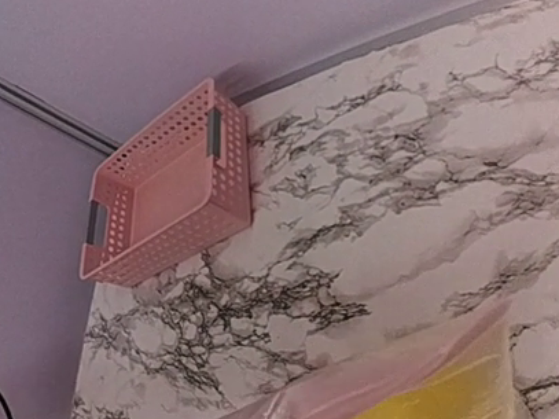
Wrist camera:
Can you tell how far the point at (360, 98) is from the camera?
I'd say 54.6 centimeters.
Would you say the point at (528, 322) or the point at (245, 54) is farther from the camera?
The point at (245, 54) is the farther one.
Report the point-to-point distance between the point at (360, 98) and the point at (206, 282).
Somewhere around 30.0 centimeters.
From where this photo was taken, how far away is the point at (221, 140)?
The point at (221, 140) sits about 58.1 centimeters away.
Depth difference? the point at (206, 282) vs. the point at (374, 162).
Just about 10.5 centimeters.
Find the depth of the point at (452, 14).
It's 49.9 centimeters away.
